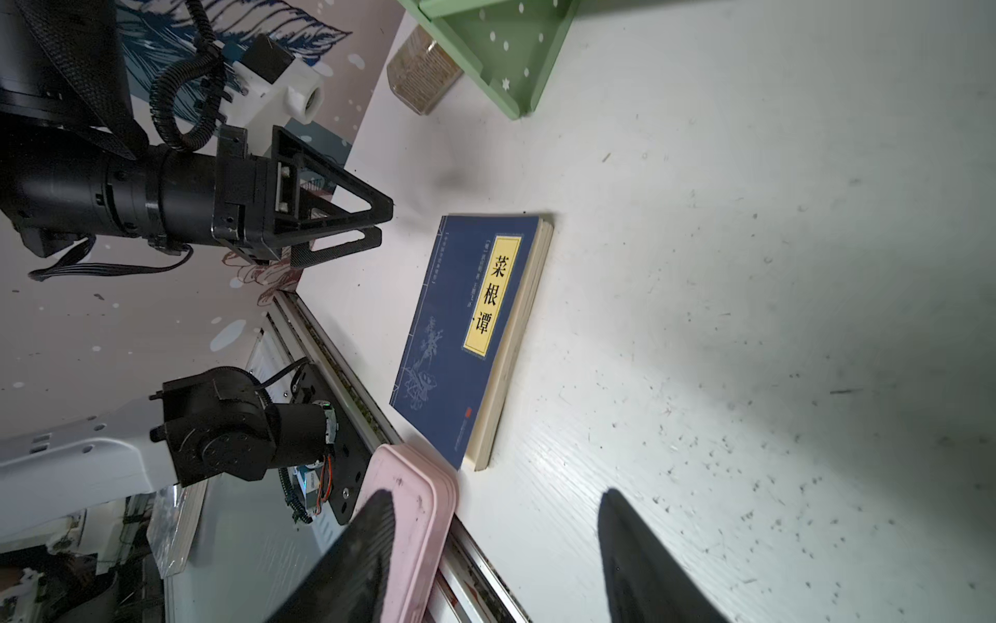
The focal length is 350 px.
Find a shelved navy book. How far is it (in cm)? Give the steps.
Location: (489, 252)
Endpoints: (435, 446), (499, 216)
Span in the image = √((499 - 435)² + (446 - 216)²) = 239 px
Real span ≈ 18.4 cm
Distance from the camera = focal length · real span / span in the image = 350 · 18.4 / 239 = 26.9 cm
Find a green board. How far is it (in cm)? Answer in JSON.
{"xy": [503, 40], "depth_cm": 27.7}
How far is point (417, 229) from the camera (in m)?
0.39
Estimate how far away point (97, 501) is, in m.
0.27
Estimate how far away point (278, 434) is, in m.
0.35
